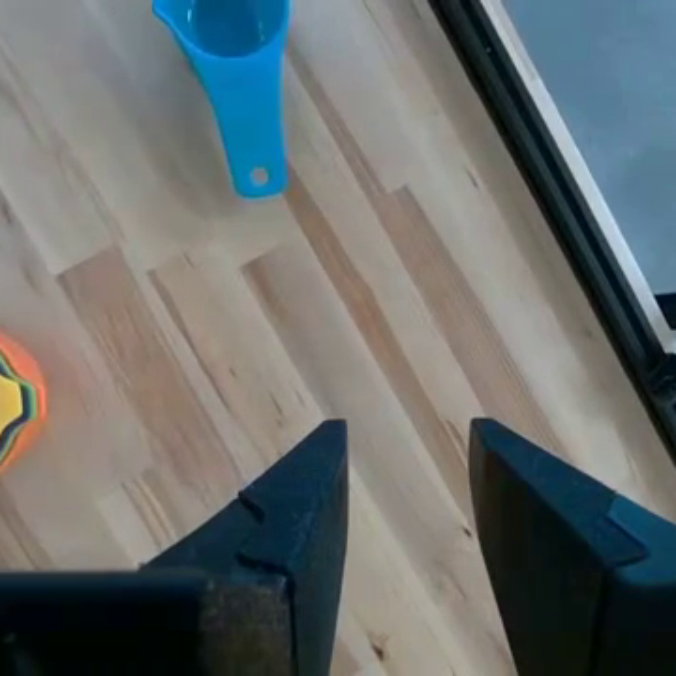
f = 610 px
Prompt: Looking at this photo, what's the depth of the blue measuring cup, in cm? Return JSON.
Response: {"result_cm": 34.3}

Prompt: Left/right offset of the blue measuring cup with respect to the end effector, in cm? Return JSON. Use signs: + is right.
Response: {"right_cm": -8.5}

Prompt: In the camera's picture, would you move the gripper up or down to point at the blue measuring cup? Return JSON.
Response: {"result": "up"}

